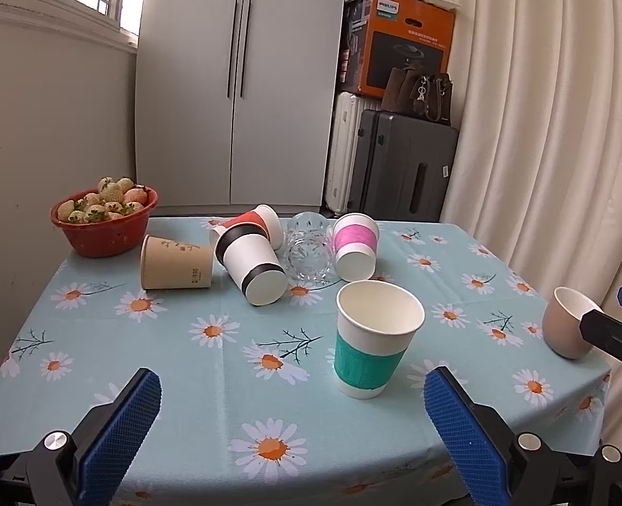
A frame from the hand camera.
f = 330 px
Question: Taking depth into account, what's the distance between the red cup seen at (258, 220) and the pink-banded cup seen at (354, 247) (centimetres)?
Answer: 14.0 centimetres.

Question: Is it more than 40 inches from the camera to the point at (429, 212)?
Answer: Yep.

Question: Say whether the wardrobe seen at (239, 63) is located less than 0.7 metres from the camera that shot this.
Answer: Nope.

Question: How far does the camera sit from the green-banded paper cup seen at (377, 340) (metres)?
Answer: 0.243 metres.

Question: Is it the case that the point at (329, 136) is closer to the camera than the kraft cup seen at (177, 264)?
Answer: Nope.

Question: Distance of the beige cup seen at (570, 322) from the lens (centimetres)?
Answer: 33.2 centimetres.

